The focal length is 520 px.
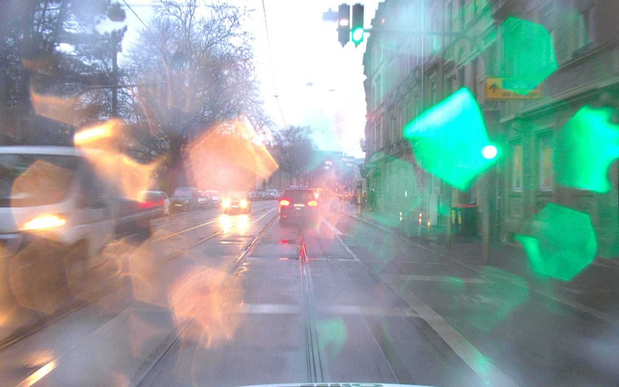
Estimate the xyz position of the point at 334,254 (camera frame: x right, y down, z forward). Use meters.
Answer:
(0.50, 1.55, 13.21)

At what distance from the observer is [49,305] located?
23.4 feet

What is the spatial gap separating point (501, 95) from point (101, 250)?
913 cm

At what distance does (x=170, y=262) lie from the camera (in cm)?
1114

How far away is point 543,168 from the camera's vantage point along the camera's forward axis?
49.0 ft

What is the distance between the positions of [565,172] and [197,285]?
860cm

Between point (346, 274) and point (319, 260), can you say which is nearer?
point (346, 274)

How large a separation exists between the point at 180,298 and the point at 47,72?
32555mm

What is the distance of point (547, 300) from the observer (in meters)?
8.05

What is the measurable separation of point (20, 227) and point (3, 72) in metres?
28.1

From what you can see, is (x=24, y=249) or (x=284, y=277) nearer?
(x=24, y=249)

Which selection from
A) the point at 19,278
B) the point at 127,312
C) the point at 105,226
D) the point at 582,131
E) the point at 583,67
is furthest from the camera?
the point at 582,131

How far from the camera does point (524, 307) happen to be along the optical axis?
752 cm

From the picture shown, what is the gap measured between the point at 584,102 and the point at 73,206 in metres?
11.3

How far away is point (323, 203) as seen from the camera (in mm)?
23952

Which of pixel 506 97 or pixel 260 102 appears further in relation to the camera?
pixel 260 102

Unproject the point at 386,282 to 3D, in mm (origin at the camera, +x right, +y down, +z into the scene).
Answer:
(1240, 1518, 8972)

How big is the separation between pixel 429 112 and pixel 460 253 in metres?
4.16

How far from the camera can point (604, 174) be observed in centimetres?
1170

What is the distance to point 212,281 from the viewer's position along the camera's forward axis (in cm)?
902

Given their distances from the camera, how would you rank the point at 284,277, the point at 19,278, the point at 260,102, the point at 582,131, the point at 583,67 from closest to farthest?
1. the point at 19,278
2. the point at 284,277
3. the point at 583,67
4. the point at 582,131
5. the point at 260,102

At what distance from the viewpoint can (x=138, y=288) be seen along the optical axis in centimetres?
817

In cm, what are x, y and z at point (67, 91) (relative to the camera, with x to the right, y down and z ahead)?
(-1667, -638, 3517)
